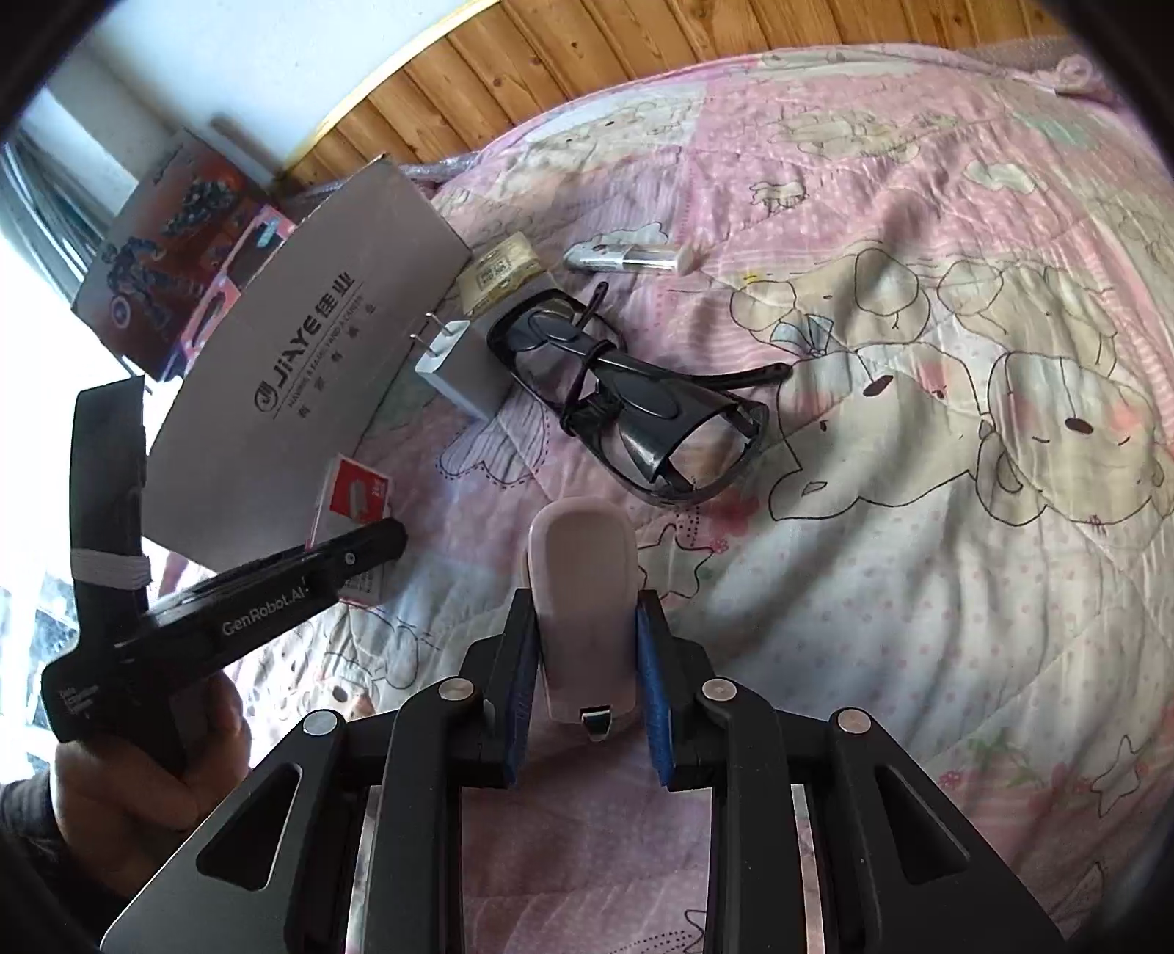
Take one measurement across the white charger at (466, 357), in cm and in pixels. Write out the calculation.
Real size: about 3.2 cm
Edge pixels: (439, 392), (483, 338)
Size in the image = sqrt((483 - 439)^2 + (392 - 338)^2) = 70 px
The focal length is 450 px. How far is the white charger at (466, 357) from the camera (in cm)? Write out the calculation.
Distance from the camera = focal length * real size / size in the image = 450 * 3.2 / 70 = 20.6 cm
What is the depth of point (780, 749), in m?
0.06
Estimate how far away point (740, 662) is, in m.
0.11
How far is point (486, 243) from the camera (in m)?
0.34
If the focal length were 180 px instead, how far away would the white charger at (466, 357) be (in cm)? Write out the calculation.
Distance from the camera = focal length * real size / size in the image = 180 * 3.2 / 70 = 8.2 cm
